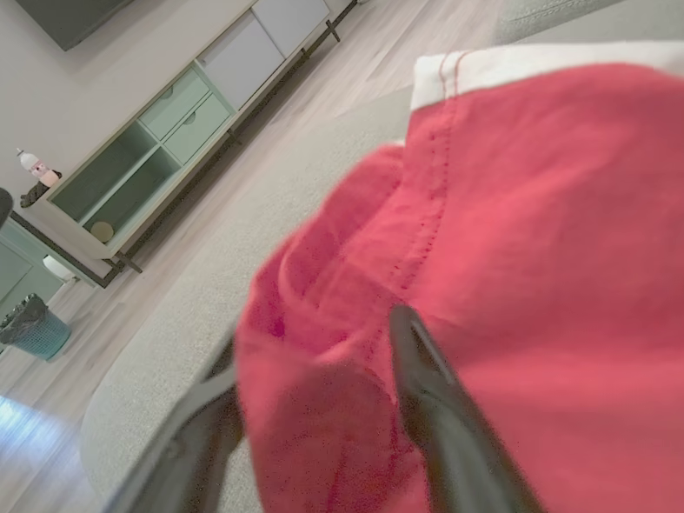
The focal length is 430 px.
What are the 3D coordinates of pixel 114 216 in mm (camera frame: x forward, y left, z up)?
(1998, 1083, 193)

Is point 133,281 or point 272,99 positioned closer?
point 133,281

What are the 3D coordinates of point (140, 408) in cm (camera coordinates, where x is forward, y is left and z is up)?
(32.5, 16.1, -12.1)

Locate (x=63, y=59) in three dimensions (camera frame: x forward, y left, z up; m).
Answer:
(2.024, 1.337, 0.947)

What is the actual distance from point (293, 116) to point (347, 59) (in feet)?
1.550

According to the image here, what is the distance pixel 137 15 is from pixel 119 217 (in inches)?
44.29

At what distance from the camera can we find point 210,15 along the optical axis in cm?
256.2

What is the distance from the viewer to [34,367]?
6.646ft

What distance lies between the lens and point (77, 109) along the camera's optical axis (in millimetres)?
2060

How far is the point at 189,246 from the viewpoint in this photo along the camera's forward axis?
1834 millimetres

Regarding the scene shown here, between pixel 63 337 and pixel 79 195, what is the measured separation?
0.672 metres

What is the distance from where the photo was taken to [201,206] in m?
2.160

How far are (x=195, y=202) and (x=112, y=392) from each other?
2020 millimetres

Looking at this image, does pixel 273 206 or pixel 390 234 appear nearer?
pixel 390 234

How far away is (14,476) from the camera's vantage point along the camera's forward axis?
1323 mm

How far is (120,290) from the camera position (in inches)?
78.43

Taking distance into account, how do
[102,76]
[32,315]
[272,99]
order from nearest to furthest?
1. [32,315]
2. [102,76]
3. [272,99]

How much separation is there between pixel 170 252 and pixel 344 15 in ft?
7.936

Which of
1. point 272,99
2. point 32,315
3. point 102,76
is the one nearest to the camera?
point 32,315

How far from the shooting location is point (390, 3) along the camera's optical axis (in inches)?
106.97

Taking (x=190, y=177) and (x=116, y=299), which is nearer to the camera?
(x=116, y=299)

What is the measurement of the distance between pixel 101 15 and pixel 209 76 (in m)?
0.572

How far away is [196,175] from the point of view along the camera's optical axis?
8.380ft
